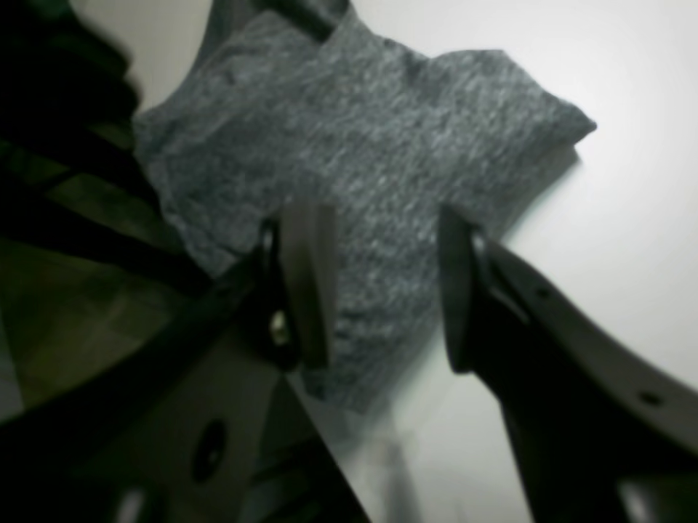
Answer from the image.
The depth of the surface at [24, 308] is 1653 mm.
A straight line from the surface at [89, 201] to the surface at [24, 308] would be 505 mm long.
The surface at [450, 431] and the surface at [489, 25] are 223 mm apart.
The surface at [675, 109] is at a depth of 178 mm.
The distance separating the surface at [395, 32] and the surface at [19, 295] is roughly 1969 mm.
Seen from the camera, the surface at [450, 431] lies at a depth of 176 mm.
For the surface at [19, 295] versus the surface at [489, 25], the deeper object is the surface at [19, 295].
